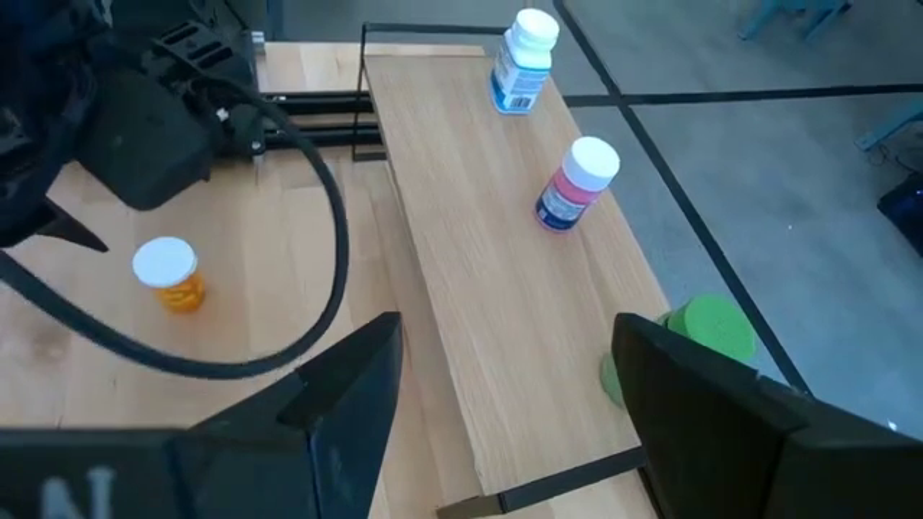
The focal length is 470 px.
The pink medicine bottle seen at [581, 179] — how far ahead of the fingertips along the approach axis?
I'd say 24.7 cm.
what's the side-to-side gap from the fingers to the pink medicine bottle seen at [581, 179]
8.0 cm right.
